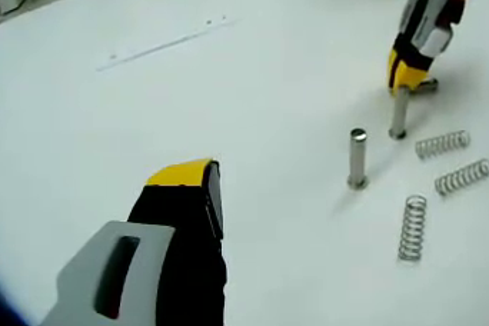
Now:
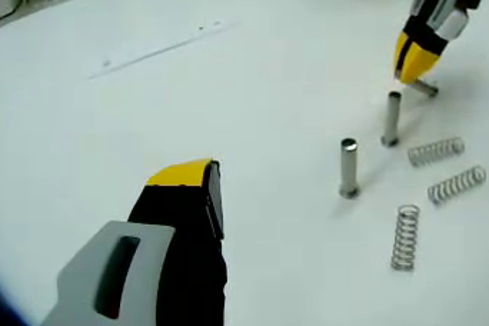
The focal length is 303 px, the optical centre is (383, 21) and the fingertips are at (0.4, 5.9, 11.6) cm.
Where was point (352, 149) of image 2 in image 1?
[361, 139]
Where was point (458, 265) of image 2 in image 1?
[464, 256]
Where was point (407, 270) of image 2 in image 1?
[414, 261]
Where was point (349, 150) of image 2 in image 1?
[358, 140]
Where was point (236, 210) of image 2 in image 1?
[238, 207]
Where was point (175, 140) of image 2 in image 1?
[179, 133]
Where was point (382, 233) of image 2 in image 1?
[388, 225]
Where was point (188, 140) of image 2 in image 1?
[192, 133]
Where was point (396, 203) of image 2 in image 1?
[404, 194]
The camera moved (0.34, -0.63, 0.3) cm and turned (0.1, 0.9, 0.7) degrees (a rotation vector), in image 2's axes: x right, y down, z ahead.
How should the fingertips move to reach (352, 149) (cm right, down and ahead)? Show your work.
Match in image 1: (361, 139)
Lens distortion: small
Corrected for the turn = (361, 139) rotated by (-0.1, -0.9, -0.7) degrees = (358, 140)
Parallax in y = 140 - 149 = -9 px, too small to triangulate
Depth: about 19.6 cm
Right of the camera: about -2.1 cm
Down from the camera: about 8.9 cm
Offset = (right, down, depth) - fingertips = (-2.1, 8.9, 19.6) - (0.4, 5.9, 11.6) = (-2.5, 3.0, 8.0) cm
If I closed now, would that point be between the fingertips? no
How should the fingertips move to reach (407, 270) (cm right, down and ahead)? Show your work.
Match in image 1: (414, 261)
Lens distortion: too large to triangulate
Depth: about 15.5 cm
Right of the camera: about 1.7 cm
Down from the camera: about 17.2 cm
Offset = (right, down, depth) - fingertips = (1.7, 17.2, 15.5) - (0.4, 5.9, 11.6) = (1.3, 11.3, 3.9) cm
If I closed now, would that point be between the fingertips? no
